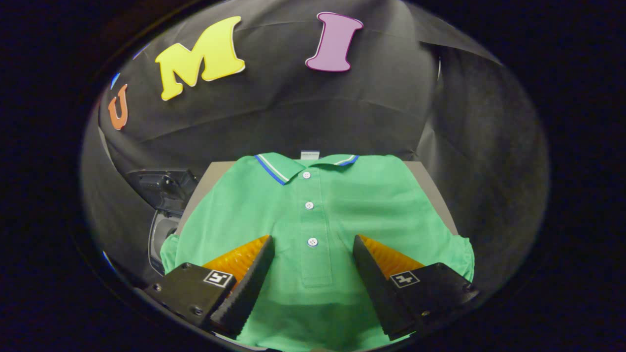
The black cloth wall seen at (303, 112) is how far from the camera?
0.556 meters
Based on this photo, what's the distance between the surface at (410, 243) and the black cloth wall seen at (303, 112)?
0.569 meters
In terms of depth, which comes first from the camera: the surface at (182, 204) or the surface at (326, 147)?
the surface at (182, 204)
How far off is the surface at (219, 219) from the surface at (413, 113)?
0.658 meters
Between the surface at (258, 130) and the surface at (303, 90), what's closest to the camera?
the surface at (303, 90)
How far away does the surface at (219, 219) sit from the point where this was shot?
0.159 meters
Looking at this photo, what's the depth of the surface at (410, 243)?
0.127 meters
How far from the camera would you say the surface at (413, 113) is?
0.471 meters
